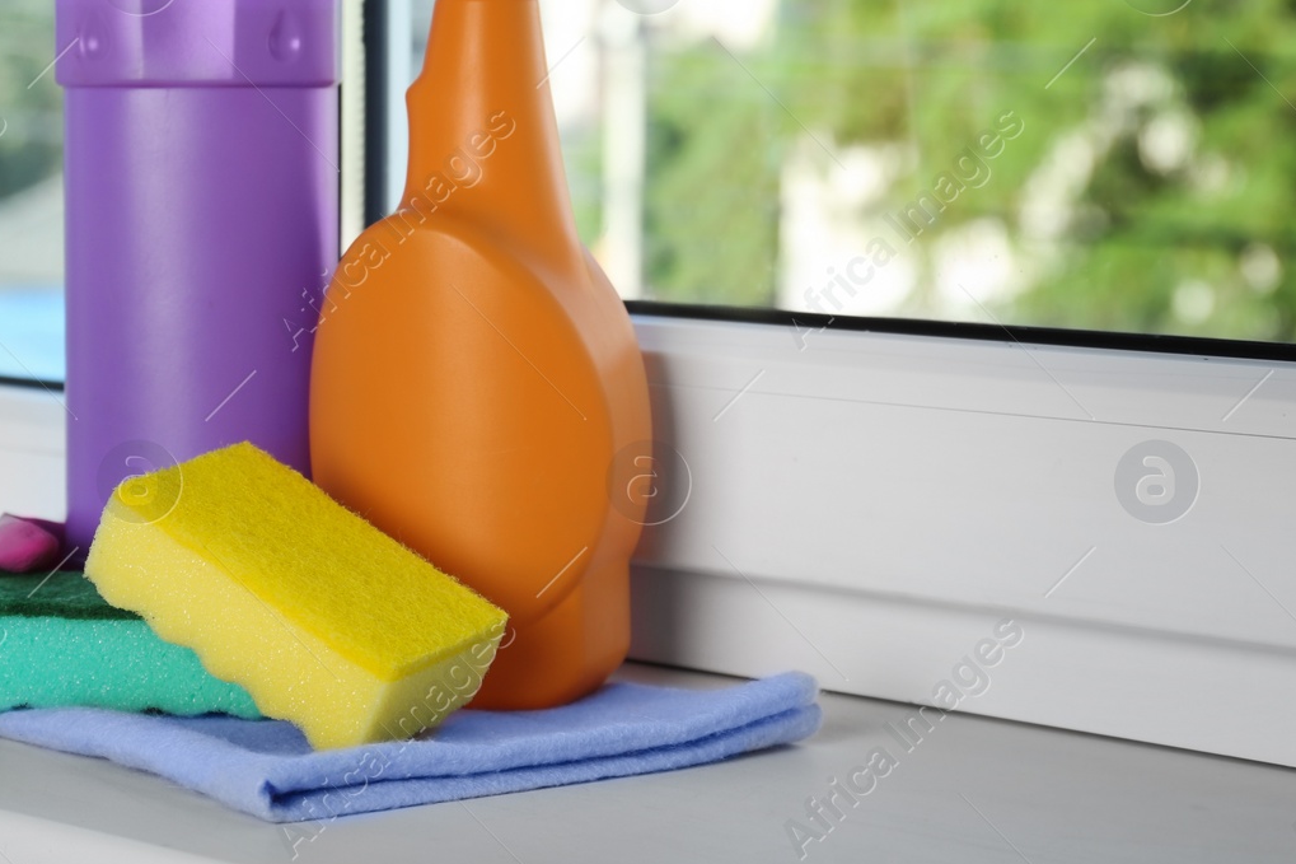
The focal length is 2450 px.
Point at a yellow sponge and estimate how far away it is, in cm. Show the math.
Pixel: (295, 597)
Edge pixels: (108, 503), (475, 690)
Apparent size = √((475 - 108)² + (690 - 503)²) = 412 px
True size ≈ 10.5 cm
Depth = focal length · true size / apparent size = 2450 · 10.5 / 412 = 62.4 cm
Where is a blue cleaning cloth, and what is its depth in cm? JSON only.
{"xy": [435, 757], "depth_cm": 61.9}
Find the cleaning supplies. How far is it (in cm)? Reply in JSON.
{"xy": [491, 248], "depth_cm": 65.7}
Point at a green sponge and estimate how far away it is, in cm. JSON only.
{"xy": [69, 653], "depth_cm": 65.6}
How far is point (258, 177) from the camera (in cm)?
70.4
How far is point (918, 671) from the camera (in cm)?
70.9
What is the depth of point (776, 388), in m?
0.72
